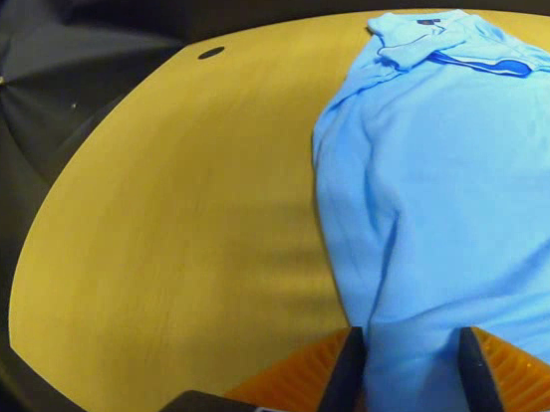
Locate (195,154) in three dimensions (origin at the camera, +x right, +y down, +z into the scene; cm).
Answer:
(-7.9, -5.2, 29.9)

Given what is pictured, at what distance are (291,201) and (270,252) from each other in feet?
0.14

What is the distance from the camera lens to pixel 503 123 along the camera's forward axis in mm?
194

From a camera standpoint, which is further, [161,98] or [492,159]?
[161,98]

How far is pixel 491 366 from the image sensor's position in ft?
0.28

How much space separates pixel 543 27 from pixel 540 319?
1.901 feet

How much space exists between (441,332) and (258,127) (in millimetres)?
243

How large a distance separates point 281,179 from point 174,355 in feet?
0.51

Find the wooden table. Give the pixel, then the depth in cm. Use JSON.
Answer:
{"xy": [176, 232], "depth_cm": 23.7}

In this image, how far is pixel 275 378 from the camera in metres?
0.10

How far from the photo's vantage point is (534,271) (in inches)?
4.72

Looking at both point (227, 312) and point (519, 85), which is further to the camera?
point (519, 85)

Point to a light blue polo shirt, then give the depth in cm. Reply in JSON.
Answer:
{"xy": [495, 212], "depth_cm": 15.2}

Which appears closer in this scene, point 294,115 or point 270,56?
point 294,115

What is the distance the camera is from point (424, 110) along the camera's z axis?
0.751ft

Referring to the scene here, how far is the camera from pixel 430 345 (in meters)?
0.12

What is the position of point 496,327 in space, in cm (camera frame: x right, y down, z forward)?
(9.6, 6.8, 11.4)

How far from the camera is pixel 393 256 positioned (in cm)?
15.8

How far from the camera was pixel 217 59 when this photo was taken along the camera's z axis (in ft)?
1.64
